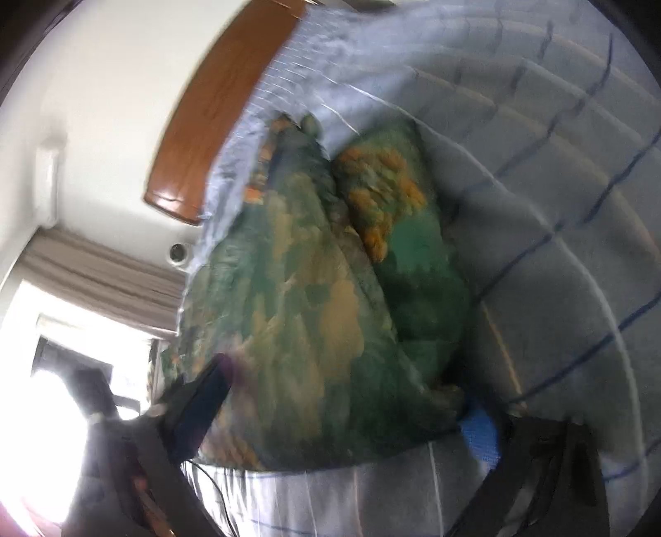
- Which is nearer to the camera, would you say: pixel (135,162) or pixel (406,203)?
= pixel (406,203)
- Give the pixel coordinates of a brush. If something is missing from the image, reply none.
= none
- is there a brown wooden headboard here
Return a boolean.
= True
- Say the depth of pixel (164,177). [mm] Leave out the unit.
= 1414
